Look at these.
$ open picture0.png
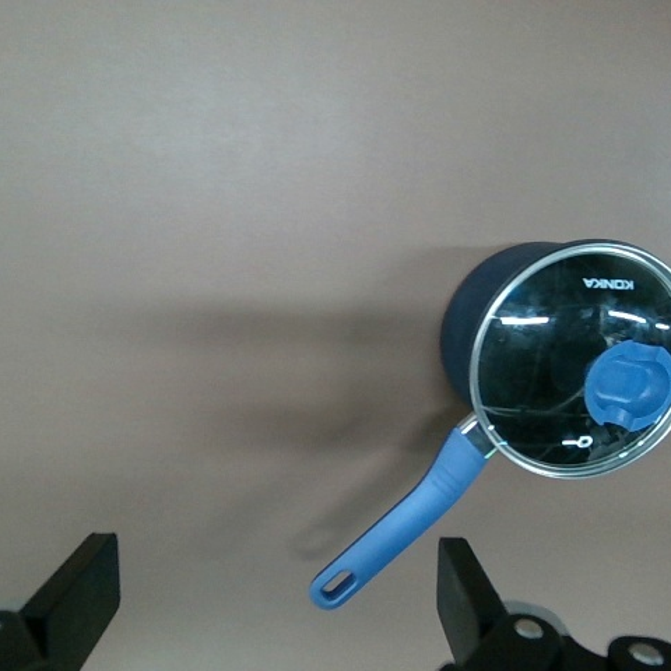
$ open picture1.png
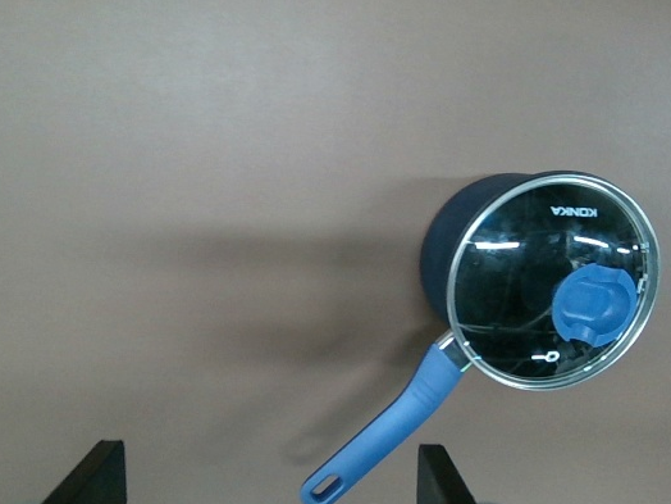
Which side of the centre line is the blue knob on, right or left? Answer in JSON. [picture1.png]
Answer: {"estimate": "right"}
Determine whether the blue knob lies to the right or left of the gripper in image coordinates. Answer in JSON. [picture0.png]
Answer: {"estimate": "right"}
